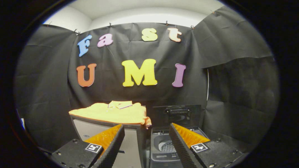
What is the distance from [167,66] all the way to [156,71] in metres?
0.134

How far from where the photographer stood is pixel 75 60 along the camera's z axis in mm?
921

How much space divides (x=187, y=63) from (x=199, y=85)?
326mm

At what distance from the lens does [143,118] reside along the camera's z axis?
0.379 m

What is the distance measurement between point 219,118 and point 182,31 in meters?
1.289

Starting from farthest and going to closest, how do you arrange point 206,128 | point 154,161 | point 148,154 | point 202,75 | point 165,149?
1. point 202,75
2. point 206,128
3. point 165,149
4. point 148,154
5. point 154,161

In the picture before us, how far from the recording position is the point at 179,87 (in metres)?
0.996

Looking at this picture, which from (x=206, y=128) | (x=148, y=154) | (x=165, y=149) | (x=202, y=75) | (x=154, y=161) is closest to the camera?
(x=154, y=161)

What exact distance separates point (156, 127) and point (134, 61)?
2.495 feet

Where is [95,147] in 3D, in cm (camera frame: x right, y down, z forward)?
(-5.4, 7.0, 5.6)

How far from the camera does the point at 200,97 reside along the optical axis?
93.7cm

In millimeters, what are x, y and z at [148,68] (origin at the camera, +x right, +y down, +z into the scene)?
(-10, -185, 936)

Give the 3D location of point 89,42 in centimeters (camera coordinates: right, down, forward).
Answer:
(-81.4, -68.9, 92.8)

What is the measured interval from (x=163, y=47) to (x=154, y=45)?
0.099 m

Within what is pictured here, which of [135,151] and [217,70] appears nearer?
[135,151]

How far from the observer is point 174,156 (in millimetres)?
316

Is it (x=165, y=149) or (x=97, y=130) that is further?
(x=165, y=149)

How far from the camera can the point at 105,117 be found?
1.153 ft

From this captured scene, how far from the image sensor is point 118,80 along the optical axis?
0.934 metres

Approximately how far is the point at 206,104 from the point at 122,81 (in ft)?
3.280

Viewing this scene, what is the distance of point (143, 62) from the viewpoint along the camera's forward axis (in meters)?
0.936

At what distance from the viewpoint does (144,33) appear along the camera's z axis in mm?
960

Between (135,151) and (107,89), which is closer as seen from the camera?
(135,151)
